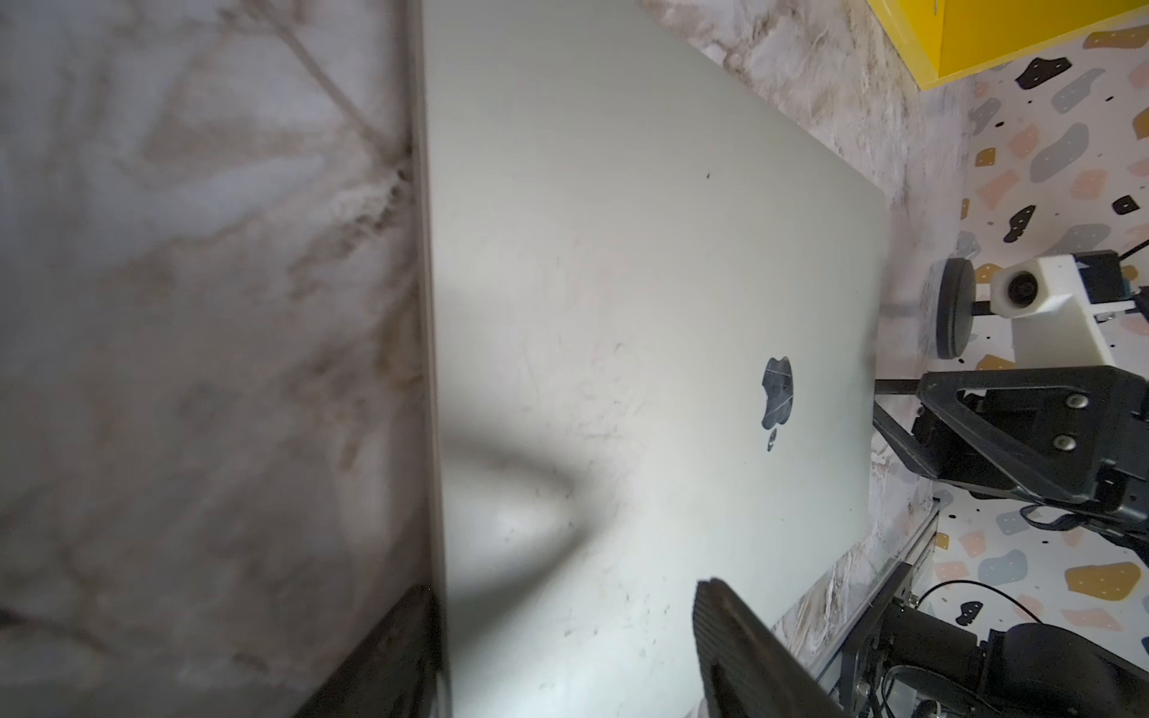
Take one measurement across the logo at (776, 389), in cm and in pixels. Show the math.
Real size ≈ 3.2 cm
Endpoints: (776, 436), (777, 359)
Apparent size = √((777 - 776)² + (436 - 359)²) = 77 px
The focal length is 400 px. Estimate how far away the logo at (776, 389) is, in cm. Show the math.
Distance from the camera = focal length × real size / apparent size = 400 × 3.2 / 77 = 16.6 cm
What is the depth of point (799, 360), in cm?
18.7
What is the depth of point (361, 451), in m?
0.079
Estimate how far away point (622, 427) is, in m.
0.114
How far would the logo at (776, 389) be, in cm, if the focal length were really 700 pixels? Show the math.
Distance from the camera = focal length × real size / apparent size = 700 × 3.2 / 77 = 29.1 cm
